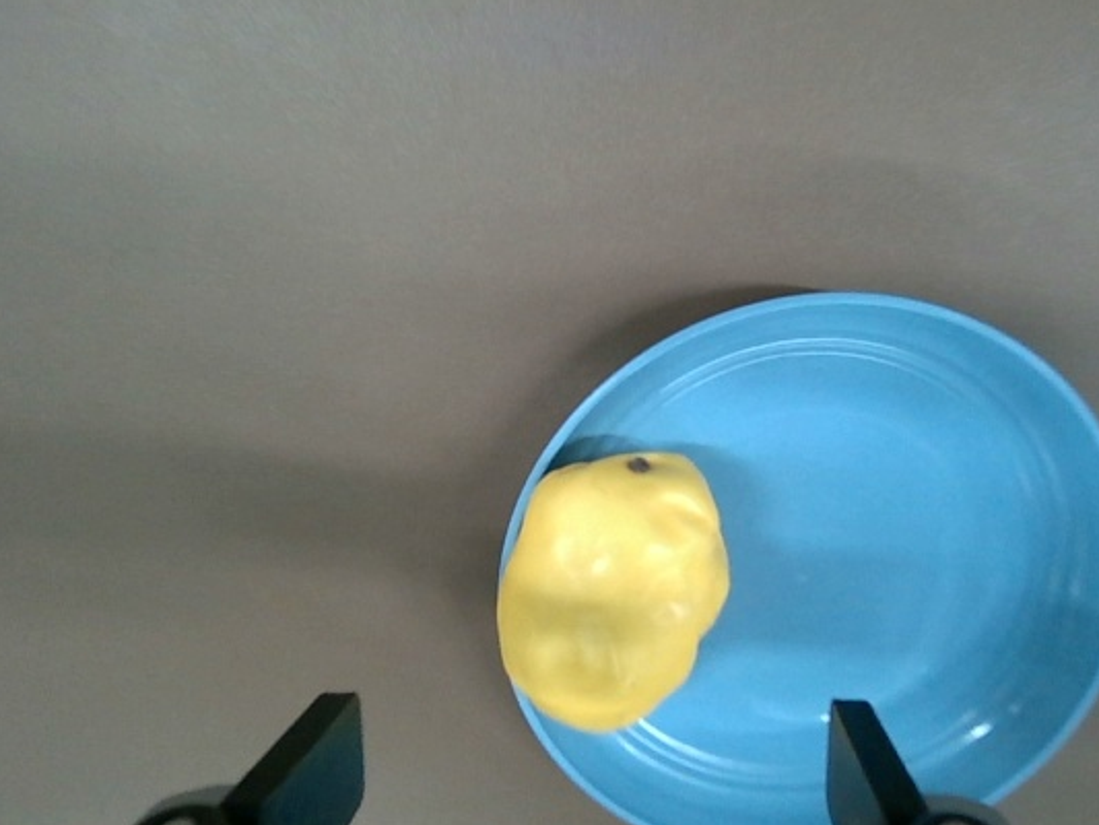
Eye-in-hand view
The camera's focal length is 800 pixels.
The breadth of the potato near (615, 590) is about 5.6 centimeters.
